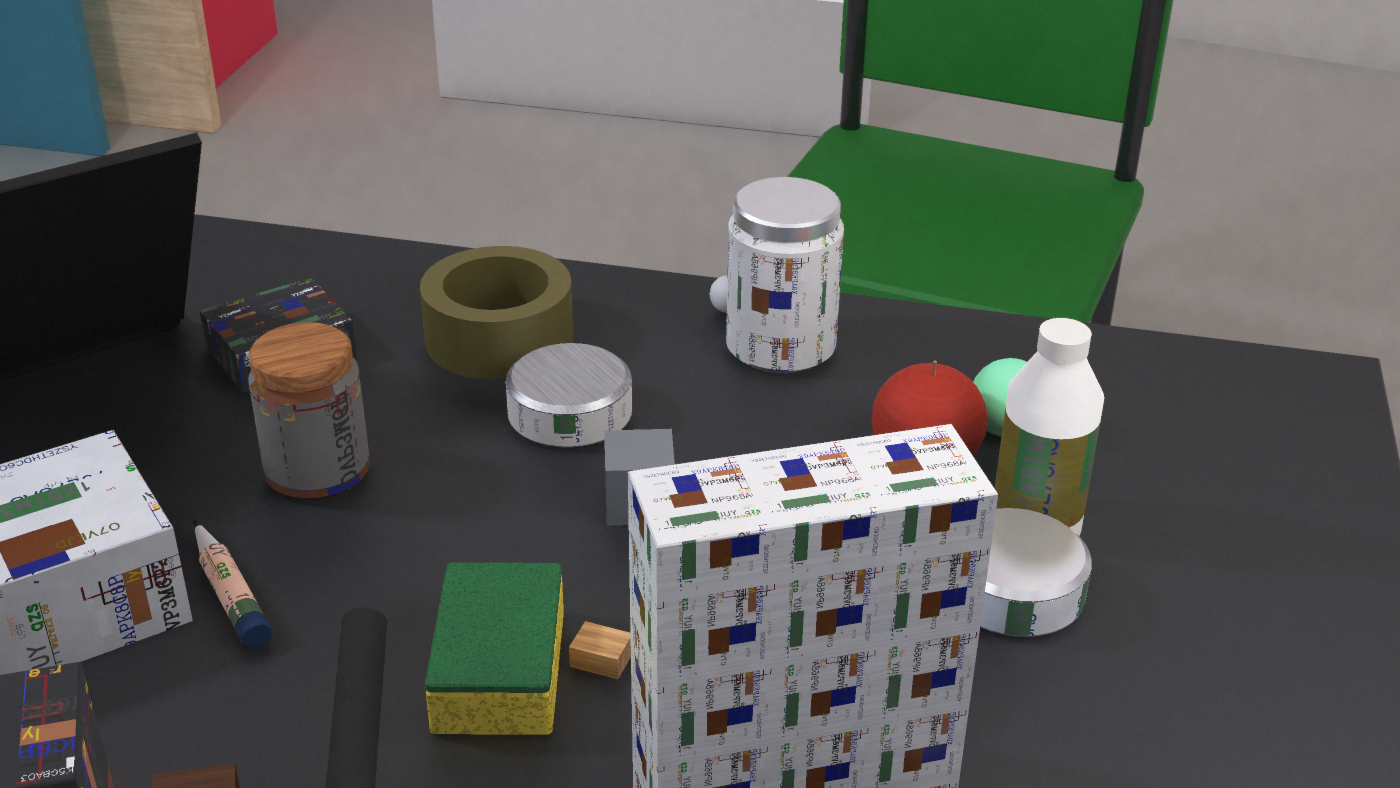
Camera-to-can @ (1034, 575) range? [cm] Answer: 97.5 centimetres
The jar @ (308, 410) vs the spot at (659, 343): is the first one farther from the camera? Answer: no
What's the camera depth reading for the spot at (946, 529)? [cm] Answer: 76.1 centimetres
